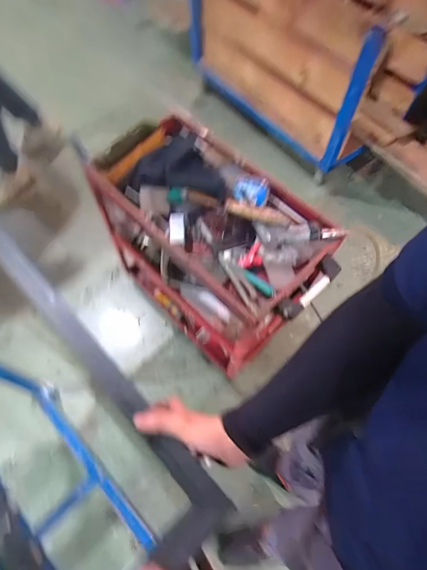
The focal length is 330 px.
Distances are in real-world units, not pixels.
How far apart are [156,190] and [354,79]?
993 millimetres

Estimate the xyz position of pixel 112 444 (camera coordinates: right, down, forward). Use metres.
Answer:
(-0.393, 0.621, 1.293)

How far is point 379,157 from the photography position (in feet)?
6.17

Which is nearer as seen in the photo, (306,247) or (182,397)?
(306,247)

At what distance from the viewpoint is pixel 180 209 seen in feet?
2.92

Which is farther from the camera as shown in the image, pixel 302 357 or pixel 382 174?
pixel 382 174

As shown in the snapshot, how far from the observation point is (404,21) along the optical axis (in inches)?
74.18

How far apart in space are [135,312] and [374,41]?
1.40 metres

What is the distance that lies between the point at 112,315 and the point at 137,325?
0.12 meters

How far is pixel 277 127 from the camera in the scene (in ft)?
6.68

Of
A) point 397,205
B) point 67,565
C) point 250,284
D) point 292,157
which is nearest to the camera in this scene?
point 250,284

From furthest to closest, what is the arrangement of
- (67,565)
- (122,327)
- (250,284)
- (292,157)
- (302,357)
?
(292,157)
(122,327)
(67,565)
(250,284)
(302,357)

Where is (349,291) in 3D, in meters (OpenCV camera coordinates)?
(0.663, 0.030, 1.624)

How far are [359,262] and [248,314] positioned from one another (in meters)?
1.12

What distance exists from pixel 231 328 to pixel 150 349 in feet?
1.63

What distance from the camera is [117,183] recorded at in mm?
969

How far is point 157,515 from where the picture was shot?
1183 mm

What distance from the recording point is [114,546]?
3.788 feet

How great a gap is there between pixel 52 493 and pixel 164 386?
0.52 metres

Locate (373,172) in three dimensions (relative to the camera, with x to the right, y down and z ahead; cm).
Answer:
(91.3, -64.2, 190.1)

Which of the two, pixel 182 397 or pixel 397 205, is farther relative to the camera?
pixel 397 205

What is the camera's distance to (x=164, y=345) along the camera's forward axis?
144.2 centimetres

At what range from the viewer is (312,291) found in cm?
78.8
